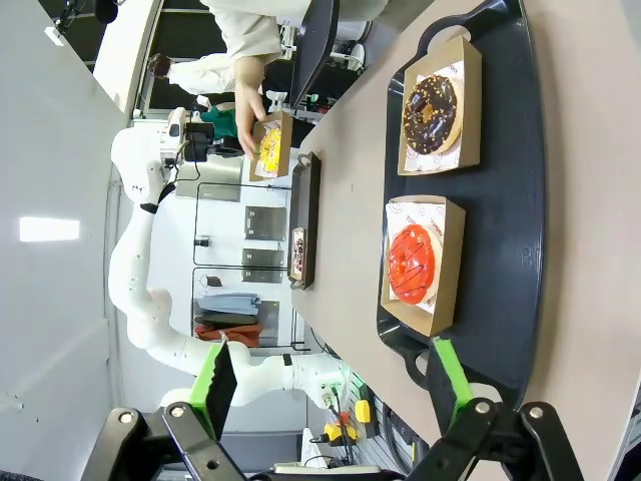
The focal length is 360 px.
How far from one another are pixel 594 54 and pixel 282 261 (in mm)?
4408

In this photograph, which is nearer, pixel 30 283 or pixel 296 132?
pixel 30 283

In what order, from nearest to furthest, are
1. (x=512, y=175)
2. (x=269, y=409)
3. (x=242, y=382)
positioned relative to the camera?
(x=512, y=175) < (x=242, y=382) < (x=269, y=409)

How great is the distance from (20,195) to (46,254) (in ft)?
2.060

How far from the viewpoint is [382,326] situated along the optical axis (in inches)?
19.02

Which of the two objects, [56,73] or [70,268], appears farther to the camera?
[70,268]

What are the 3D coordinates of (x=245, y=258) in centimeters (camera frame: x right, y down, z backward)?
(-98.8, 12.1, -444.2)

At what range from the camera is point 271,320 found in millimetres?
4496

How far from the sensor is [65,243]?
2.685 meters

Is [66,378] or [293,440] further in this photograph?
[293,440]

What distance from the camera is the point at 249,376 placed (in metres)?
1.027

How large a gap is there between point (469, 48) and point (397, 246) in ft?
0.785

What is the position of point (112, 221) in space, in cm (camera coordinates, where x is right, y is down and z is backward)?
(-258.5, -32.0, -389.8)

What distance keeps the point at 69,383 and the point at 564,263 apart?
12.204 feet

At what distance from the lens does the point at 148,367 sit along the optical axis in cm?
403.9

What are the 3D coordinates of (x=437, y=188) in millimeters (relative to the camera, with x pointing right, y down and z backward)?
(132, -70, -414)

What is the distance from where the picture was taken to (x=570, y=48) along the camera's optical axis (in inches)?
8.47

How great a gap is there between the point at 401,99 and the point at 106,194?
4.224 meters

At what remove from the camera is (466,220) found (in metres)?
0.359

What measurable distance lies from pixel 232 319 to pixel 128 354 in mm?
1449

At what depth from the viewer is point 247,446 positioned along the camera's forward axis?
4322mm

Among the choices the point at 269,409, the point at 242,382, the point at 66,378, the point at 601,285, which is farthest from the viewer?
the point at 269,409

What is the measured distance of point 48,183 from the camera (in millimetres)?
2281
